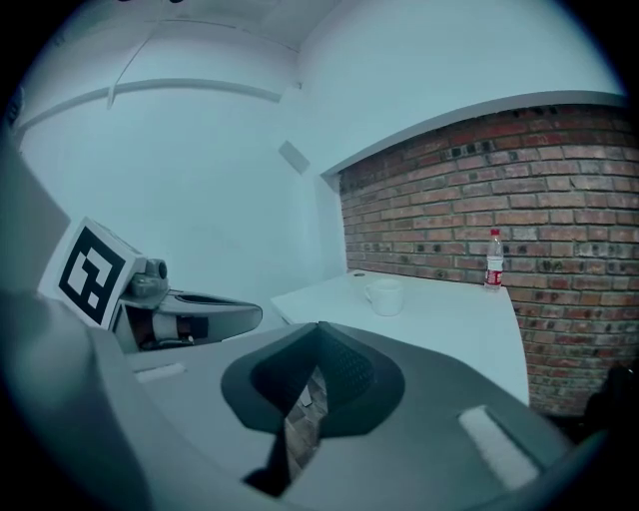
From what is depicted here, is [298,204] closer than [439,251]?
No

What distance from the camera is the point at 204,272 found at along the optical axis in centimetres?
68.7

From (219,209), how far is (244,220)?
151 millimetres

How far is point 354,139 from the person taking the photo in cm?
64.2

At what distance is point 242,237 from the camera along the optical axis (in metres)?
0.790

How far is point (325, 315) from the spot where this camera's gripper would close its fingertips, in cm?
37.4

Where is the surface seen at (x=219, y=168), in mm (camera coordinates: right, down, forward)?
(-573, -485, 695)

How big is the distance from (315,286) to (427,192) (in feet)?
2.270

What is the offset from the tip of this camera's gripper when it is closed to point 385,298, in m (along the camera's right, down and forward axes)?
(0.190, 0.074, 0.285)

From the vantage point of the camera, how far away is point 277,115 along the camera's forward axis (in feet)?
2.750

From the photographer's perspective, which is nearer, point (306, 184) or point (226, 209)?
point (226, 209)

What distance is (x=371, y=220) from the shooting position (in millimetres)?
826

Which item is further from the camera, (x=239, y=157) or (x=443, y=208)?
(x=239, y=157)

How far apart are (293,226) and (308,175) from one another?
13.79 inches

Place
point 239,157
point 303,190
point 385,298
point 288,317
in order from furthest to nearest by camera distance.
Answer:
point 303,190, point 239,157, point 288,317, point 385,298

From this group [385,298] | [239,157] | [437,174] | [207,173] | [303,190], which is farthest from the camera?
[303,190]

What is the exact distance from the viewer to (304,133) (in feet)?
2.830

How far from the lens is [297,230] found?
966mm

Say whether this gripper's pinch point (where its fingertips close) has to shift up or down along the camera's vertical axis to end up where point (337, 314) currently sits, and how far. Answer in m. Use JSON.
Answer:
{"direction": "down", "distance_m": 0.138}

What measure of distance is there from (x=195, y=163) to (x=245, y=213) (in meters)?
0.418

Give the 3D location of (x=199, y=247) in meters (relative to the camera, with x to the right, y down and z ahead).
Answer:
(-0.637, -0.034, 0.671)

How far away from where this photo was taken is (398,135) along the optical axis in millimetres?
505

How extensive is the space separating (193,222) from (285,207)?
537mm

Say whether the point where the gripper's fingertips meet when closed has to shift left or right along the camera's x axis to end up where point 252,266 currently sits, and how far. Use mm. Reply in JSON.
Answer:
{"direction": "left", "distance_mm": 385}

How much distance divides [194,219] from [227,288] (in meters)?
0.419

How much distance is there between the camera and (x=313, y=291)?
669mm

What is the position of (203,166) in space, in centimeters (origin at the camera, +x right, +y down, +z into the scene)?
(-65.1, -48.7, 64.6)
